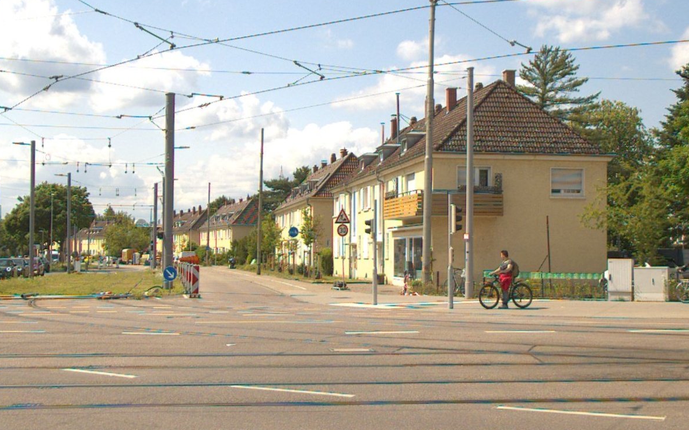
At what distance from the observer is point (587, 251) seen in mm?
46577

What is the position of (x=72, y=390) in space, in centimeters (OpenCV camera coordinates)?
(-290, 178, 996)

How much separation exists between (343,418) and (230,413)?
1.06 metres

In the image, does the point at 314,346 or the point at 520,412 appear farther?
the point at 314,346

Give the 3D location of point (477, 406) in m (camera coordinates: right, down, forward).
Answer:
(1.25, 1.73, 8.91)

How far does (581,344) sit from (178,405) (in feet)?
27.4

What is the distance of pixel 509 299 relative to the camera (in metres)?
29.7

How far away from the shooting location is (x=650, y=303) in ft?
102

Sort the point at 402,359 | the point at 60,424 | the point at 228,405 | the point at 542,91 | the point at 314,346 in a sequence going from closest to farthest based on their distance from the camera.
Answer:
the point at 60,424, the point at 228,405, the point at 402,359, the point at 314,346, the point at 542,91

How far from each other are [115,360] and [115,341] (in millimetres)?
2672

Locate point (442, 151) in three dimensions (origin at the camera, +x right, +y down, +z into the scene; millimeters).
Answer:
(4656, -2864, 45032)

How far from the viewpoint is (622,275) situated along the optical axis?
32756 millimetres

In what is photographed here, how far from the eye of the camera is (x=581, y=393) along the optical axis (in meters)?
9.81

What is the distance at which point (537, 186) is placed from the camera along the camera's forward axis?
152 ft

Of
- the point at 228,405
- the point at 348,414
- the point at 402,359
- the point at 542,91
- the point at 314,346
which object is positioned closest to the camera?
the point at 348,414

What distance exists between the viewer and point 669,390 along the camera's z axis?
33.0 feet

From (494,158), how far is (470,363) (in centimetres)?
3395

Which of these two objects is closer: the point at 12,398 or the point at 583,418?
the point at 583,418

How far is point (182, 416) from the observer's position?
27.3 ft

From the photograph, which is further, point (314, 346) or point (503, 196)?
point (503, 196)

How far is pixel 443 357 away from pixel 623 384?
127 inches

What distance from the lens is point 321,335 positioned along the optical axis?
16795 millimetres

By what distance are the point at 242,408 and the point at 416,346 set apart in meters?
6.39
